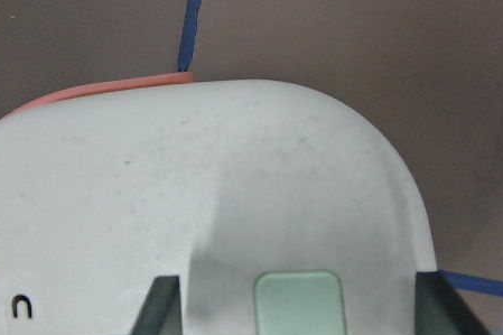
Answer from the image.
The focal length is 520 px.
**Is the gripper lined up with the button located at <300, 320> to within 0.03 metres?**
Yes.

